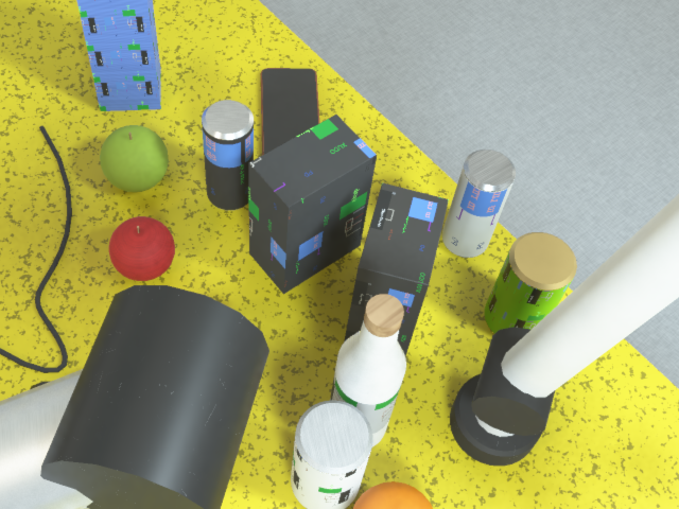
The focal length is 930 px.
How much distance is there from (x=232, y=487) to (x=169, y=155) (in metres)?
0.41

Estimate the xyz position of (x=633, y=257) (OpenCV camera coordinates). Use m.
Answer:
(0.198, 0.002, 0.627)

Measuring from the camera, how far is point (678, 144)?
6.671 feet

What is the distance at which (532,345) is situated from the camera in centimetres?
76.4

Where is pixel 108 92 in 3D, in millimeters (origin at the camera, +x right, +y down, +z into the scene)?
(-270, -189, 1078)

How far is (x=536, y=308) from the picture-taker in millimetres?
912

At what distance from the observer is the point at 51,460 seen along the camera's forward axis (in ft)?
1.62

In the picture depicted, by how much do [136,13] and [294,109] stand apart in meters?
0.23

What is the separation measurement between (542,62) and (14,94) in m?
1.36

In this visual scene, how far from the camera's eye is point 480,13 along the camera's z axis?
86.76 inches

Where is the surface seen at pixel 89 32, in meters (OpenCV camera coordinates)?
(-0.270, -0.240, 0.995)

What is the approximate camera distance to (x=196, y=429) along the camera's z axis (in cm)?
50.1

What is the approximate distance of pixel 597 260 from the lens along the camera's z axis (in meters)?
1.85

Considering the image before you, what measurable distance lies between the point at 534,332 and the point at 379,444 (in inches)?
8.87

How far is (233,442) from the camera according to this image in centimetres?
53.0

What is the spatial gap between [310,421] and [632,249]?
0.31 m

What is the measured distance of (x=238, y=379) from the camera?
53.3 centimetres

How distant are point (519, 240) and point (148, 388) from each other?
0.50 metres
